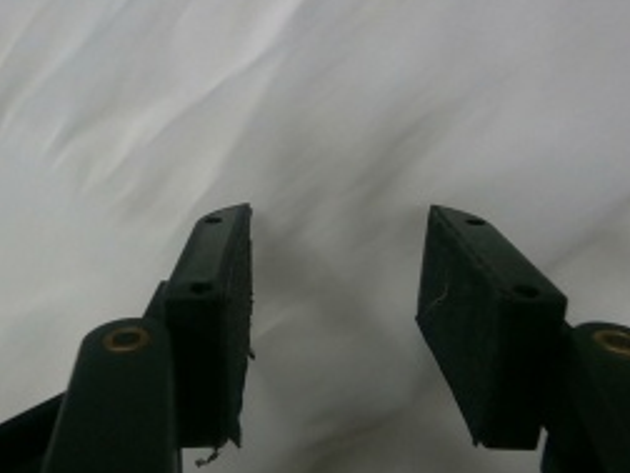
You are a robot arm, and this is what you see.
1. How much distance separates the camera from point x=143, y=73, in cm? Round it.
Looks like 19 cm.
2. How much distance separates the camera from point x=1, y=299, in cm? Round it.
Approximately 17 cm.
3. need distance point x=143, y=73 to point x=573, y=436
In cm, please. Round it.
Around 18 cm.
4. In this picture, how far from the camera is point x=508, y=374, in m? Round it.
Its depth is about 0.08 m.
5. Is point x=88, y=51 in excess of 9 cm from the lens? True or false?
True.
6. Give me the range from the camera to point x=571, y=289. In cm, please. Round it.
Depth: 15 cm.
